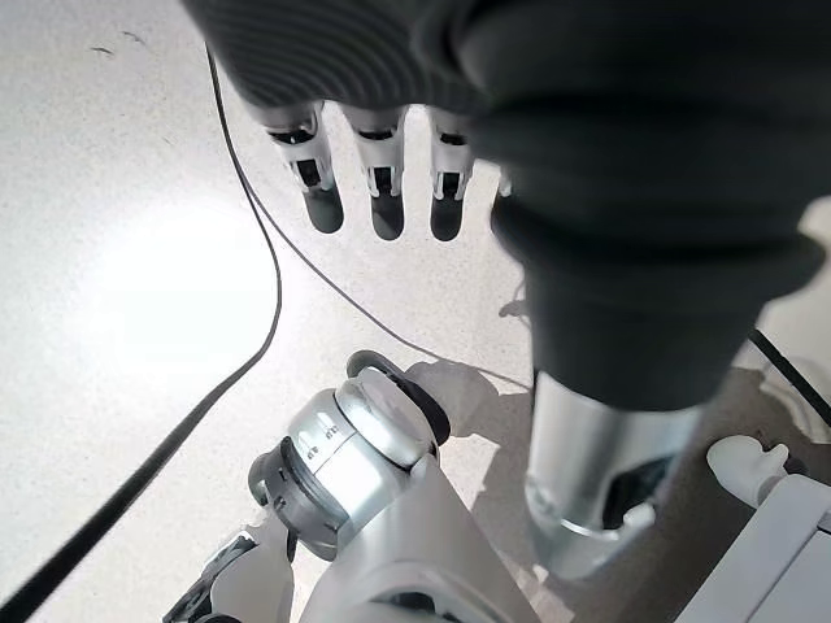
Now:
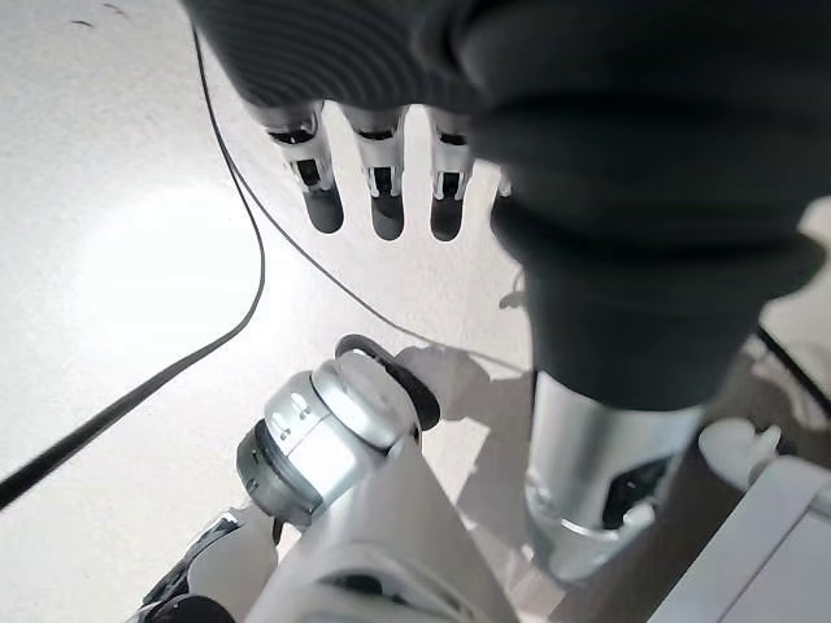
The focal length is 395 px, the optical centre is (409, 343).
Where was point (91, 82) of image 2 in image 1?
[111, 106]
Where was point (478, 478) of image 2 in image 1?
[487, 495]
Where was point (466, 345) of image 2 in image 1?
[474, 360]
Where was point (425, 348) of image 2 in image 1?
[434, 364]
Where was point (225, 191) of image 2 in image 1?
[241, 212]
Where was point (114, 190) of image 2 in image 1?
[132, 210]
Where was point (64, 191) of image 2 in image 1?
[82, 211]
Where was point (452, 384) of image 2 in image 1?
[461, 400]
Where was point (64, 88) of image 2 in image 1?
[84, 112]
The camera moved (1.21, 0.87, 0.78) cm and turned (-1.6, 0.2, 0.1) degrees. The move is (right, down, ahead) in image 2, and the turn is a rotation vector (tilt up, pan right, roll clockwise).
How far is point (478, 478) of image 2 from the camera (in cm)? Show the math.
In image 1: (487, 495)
Lens distortion: small
Without the rotation = (487, 495) rotated by (1.6, -0.2, -0.1) degrees = (485, 482)
Disparity in x = 485 - 478 = 7 px, too small to triangulate
Depth by eye ≈ 60.1 cm
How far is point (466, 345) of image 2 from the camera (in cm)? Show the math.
In image 1: (474, 360)
Lens distortion: small
Without the rotation = (474, 360) rotated by (1.6, -0.2, -0.1) degrees = (473, 349)
Disparity in x = 473 - 466 = 7 px, too small to triangulate
Depth by eye ≈ 60.0 cm
